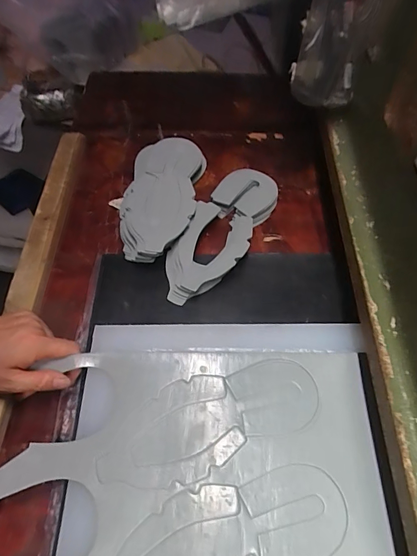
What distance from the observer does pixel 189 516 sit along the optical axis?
0.319 metres

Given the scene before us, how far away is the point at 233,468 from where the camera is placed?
1.116 ft

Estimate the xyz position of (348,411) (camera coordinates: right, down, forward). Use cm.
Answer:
(13.2, 12.6, 36.2)

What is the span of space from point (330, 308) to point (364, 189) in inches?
5.44

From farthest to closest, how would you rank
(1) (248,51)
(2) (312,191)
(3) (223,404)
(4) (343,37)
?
(1) (248,51) → (2) (312,191) → (4) (343,37) → (3) (223,404)

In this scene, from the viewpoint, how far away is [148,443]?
1.149ft

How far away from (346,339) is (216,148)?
366 millimetres

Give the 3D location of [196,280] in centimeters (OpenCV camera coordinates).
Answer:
(-1.4, 0.3, 44.4)

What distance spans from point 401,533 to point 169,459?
18.8 cm

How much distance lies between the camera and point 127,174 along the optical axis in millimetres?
567

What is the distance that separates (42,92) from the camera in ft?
2.288

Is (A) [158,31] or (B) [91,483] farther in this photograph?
(A) [158,31]

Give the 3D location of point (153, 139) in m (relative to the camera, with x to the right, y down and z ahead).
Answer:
(-0.086, -0.217, 0.604)

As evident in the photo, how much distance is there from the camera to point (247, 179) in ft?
1.798

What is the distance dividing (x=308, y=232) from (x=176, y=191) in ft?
0.608

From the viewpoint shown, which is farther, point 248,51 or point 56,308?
point 248,51

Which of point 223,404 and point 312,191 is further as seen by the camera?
point 312,191

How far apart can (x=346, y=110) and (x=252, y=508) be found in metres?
0.455

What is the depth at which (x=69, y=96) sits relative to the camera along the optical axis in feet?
2.310

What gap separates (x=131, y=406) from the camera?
1.214 feet

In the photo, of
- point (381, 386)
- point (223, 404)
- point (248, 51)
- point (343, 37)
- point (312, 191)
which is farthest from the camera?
point (248, 51)

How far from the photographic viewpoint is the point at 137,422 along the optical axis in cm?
36.2

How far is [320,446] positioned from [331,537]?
2.69 inches
